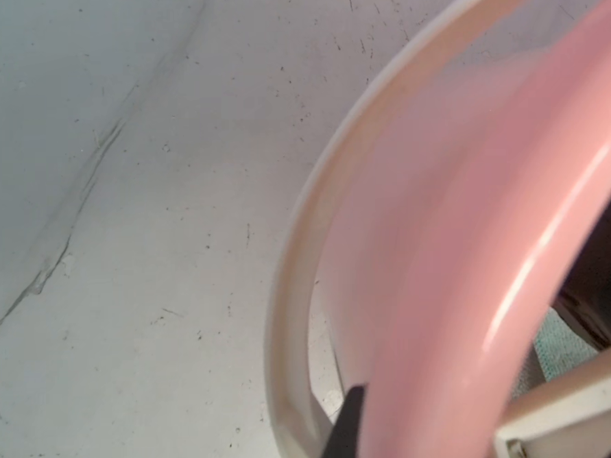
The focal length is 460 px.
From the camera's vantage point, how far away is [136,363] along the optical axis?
297 millimetres

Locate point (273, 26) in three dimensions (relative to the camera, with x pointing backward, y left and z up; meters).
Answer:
(-0.291, 0.019, 0.121)

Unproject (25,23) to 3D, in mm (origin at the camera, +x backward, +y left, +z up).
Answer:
(-294, 156, 113)

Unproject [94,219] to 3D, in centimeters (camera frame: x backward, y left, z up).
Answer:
(-29.6, 11.3, 0.8)

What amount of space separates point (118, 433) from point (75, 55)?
0.656 feet

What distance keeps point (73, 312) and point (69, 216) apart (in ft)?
0.162

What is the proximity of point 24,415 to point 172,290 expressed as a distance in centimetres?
9.0

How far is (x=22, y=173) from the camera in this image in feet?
0.972

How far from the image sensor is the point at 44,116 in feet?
0.969

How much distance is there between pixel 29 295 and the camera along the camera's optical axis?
0.298 m

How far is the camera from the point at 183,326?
11.67 inches

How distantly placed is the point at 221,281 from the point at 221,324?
23 millimetres

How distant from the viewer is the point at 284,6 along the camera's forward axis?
0.952 feet

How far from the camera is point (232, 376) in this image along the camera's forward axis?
296 mm

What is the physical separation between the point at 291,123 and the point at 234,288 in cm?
9.7

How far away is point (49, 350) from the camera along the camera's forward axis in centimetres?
29.8

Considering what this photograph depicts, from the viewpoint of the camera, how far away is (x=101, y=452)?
11.78 inches

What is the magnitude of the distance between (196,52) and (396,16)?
0.128 meters
